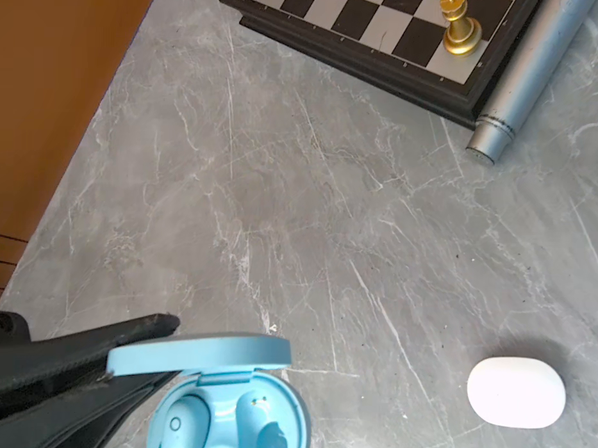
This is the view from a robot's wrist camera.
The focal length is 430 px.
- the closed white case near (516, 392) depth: 28 centimetres
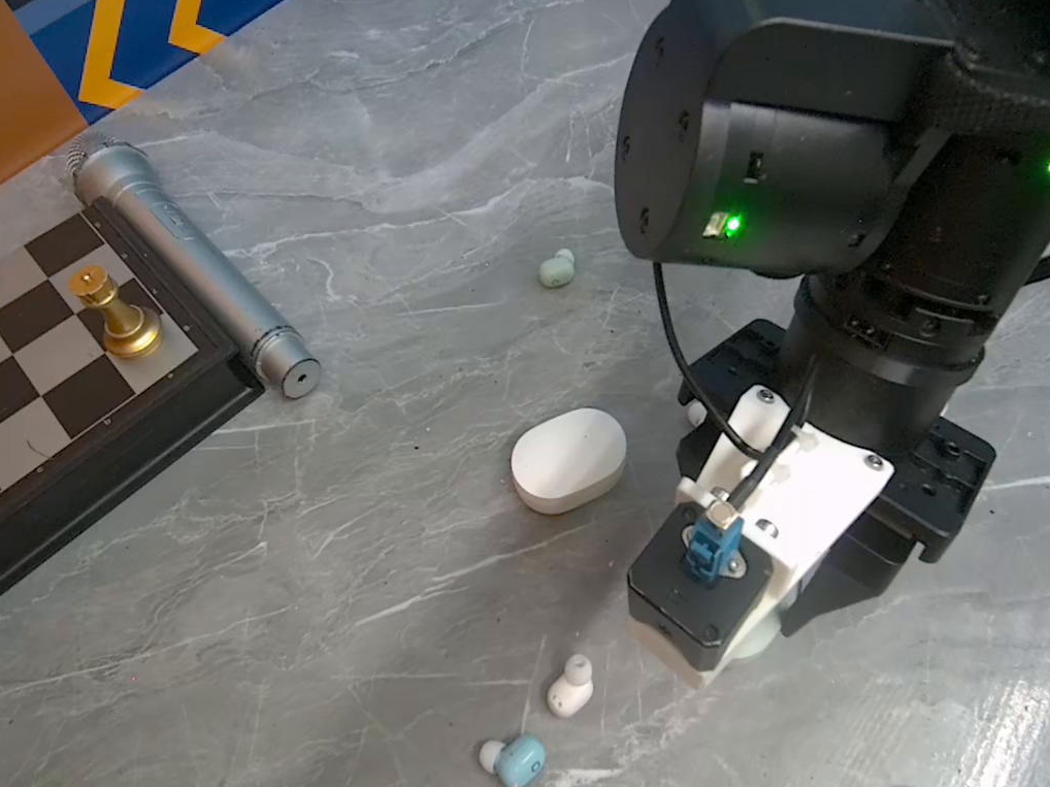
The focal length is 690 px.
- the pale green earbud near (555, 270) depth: 42 centimetres
